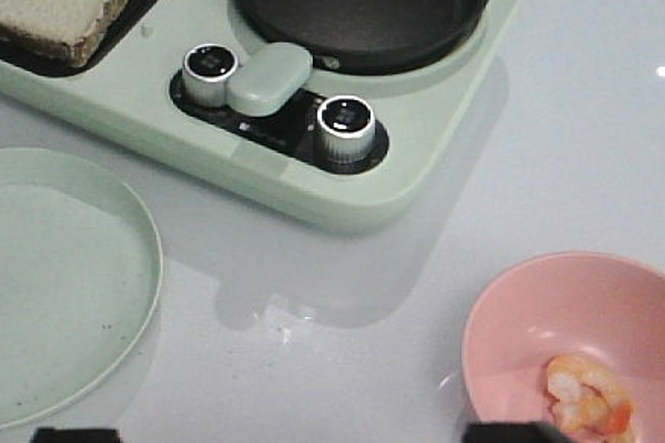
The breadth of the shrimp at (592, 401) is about 40 mm.
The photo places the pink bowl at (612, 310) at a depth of 389 mm.
